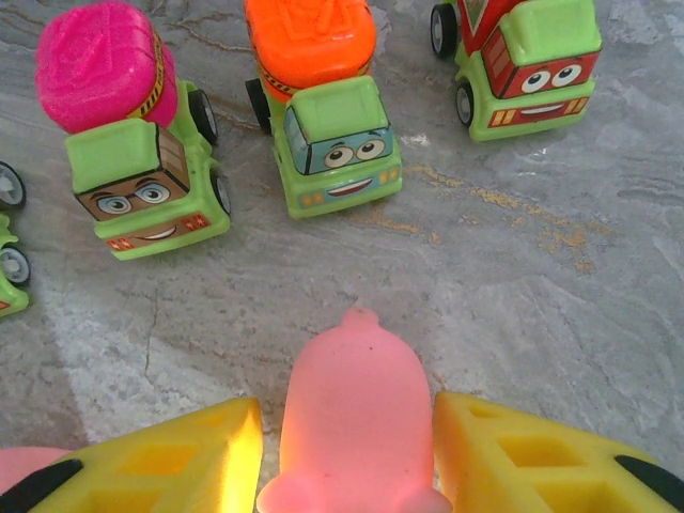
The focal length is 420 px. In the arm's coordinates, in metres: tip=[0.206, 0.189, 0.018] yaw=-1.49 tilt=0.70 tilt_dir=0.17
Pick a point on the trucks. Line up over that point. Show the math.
Trucks: pixel (321, 107)
Spot straight below the gripper: (348, 414)
Gap right in the image ≈ -0.002 m
Gap up in the image ≈ 0.060 m
Image right, in the arm's axes = (cos(yaw), sin(yaw)) = (cos(-1.49), sin(-1.49)) = (0.081, -0.997)
Image up, in the arm's axes = (-sin(yaw), cos(yaw)) = (0.997, 0.081)
Move = gap right × image right + gap up × image up = -0.002 × (0.081, -0.997) + 0.060 × (0.997, 0.081) = (0.060, 0.007) m
Target = tip + move = (0.206, 0.189) + (0.060, 0.007) = (0.266, 0.196) m
Length of the move = √(0.060² + 0.007²) = 0.060 m
Lined up before moving (within 0.02 m)? 0.060 ≥ 0.02, so no
